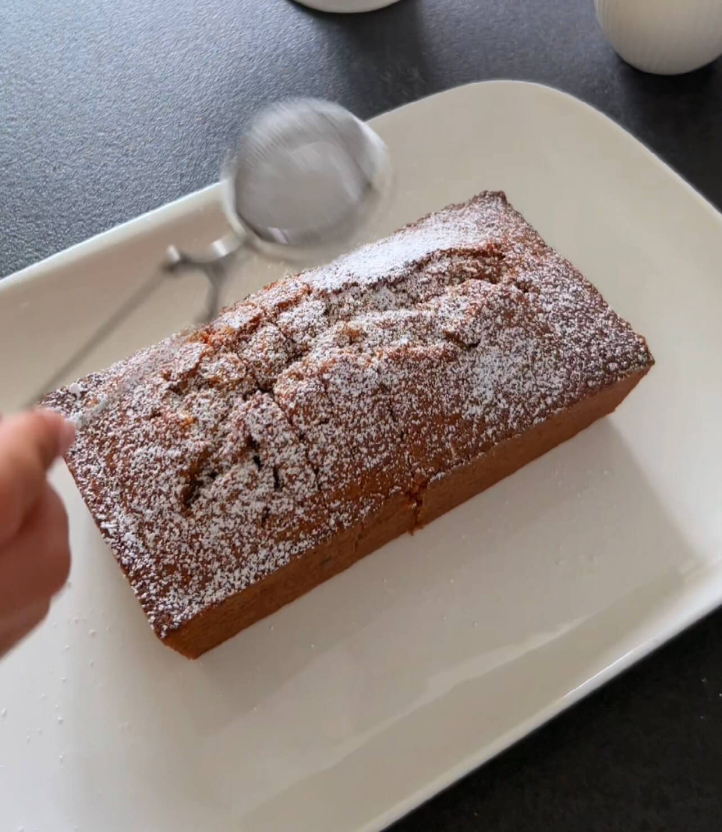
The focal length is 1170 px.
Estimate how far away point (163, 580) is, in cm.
47.6
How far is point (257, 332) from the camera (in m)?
0.518
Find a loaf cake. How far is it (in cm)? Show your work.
Pixel: (343, 413)
Edges: (107, 538), (593, 288)
Apparent size = √((593 − 107)² + (538 − 288)²) = 547 px
Actual size ≈ 23.5 cm
Depth = focal length × actual size ÷ apparent size = 1170 × 23.5 ÷ 547 = 50.3 cm
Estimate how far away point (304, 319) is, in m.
0.516
